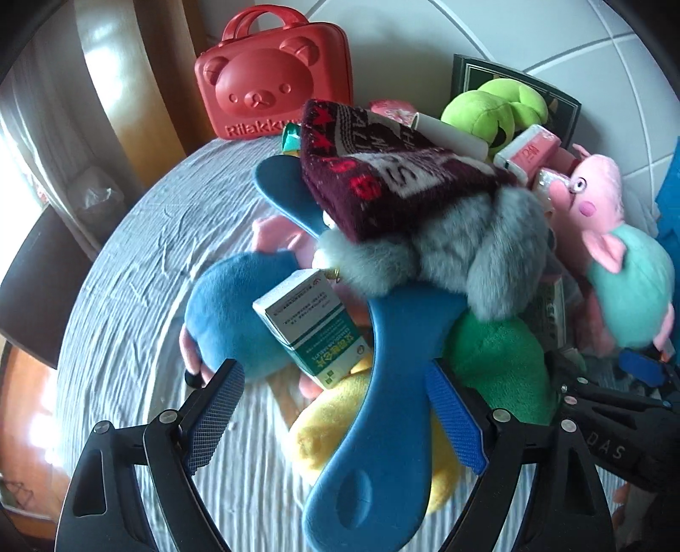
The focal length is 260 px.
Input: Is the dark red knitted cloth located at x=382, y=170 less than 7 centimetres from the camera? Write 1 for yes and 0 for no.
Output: 0
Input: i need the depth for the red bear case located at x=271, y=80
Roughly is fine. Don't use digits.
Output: thirty-three centimetres
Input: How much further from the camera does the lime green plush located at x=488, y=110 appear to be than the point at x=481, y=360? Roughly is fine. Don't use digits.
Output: eleven centimetres
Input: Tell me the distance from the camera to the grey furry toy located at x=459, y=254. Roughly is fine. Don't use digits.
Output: twelve centimetres
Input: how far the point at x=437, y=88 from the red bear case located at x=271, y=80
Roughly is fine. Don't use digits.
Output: thirty-eight centimetres
